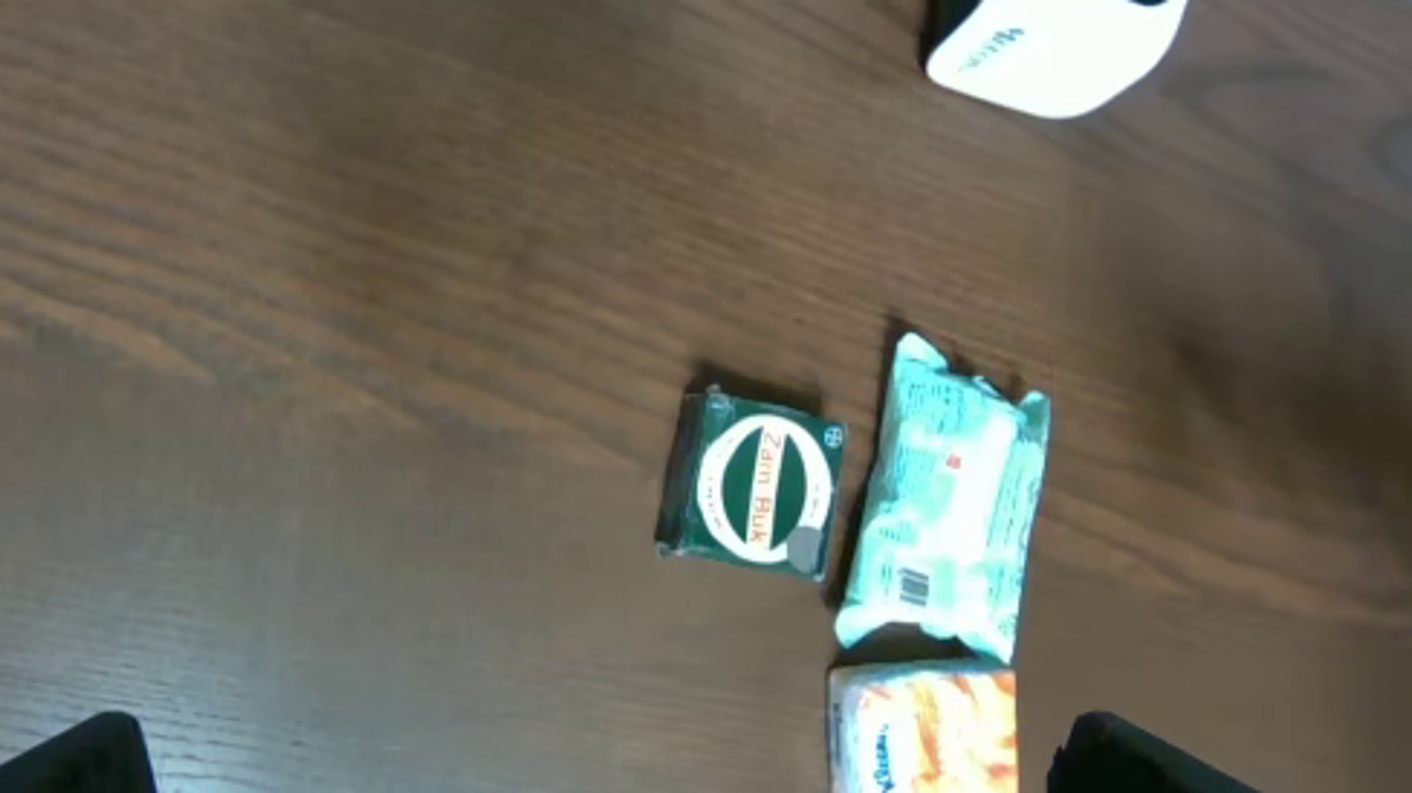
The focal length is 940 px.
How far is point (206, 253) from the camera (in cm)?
33.2
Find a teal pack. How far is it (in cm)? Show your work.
Position in the image: (956, 478)
Opposite edges: (926, 628), (981, 380)
Span in pixels = √((981 − 926)² + (628 − 380)²) = 254 px
True span ≈ 10.3 cm
Depth = focal length × true span / span in pixels = 940 × 10.3 / 254 = 38.1 cm
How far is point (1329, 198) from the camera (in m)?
0.486
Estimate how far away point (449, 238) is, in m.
0.356
